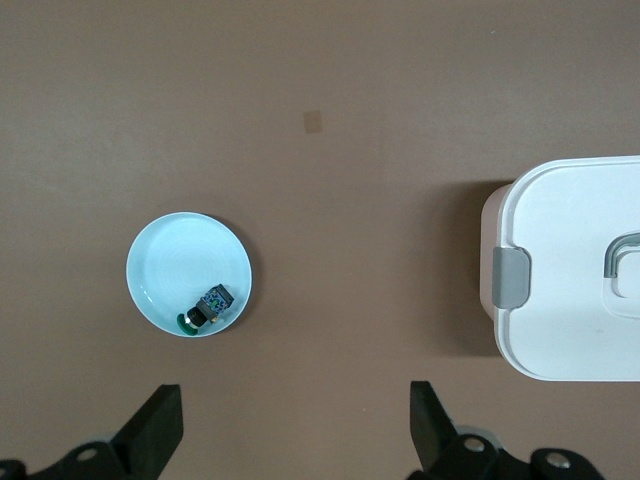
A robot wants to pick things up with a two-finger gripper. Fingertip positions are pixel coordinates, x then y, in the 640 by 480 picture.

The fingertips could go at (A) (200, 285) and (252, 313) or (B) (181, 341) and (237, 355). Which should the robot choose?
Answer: A

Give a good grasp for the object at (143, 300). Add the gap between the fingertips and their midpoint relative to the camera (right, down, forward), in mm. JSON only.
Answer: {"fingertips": [[200, 288], [226, 333]], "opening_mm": 77, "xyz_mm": [-163, 99, 574]}

